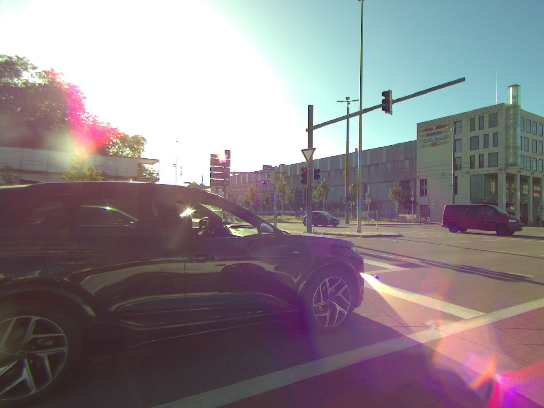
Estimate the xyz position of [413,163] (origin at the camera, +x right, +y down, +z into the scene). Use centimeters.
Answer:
(3164, -861, 7279)

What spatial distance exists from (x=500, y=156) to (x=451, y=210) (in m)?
45.6

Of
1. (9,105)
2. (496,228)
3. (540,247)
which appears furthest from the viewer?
(9,105)

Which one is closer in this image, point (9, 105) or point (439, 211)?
point (439, 211)

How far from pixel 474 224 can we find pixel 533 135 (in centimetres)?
5875

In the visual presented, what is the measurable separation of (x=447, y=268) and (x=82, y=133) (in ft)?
178

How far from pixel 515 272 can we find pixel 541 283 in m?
1.05

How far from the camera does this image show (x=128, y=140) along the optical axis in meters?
65.5

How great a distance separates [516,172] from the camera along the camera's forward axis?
60342 mm

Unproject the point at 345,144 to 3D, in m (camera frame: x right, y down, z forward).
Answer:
(9.00, -6.98, 40.23)

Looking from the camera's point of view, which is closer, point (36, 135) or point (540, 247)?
point (540, 247)

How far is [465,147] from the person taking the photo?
207 feet

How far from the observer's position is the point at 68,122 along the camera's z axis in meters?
49.2

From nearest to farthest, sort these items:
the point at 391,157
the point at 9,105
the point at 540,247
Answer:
1. the point at 540,247
2. the point at 9,105
3. the point at 391,157

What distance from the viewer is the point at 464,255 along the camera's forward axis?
9.90m

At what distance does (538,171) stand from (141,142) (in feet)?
259

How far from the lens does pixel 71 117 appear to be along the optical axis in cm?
5005

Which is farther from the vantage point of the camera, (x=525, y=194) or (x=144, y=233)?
(x=525, y=194)

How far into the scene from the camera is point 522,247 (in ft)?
40.3

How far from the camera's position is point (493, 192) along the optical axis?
62.1 meters

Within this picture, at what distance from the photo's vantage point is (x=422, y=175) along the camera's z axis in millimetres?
70946

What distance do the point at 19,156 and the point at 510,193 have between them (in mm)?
81999

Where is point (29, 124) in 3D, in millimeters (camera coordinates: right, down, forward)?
(-37399, -11723, 54438)
